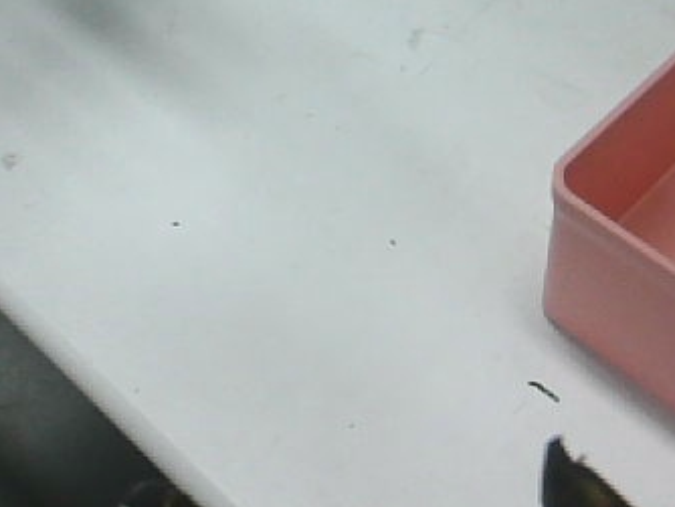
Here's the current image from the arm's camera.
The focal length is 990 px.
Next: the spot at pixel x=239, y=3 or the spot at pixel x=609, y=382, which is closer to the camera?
the spot at pixel x=609, y=382
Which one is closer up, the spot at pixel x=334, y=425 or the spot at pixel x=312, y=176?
the spot at pixel x=334, y=425
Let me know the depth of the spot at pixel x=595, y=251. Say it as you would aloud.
three hundred eighty millimetres
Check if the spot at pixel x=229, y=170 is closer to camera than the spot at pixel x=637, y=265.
no
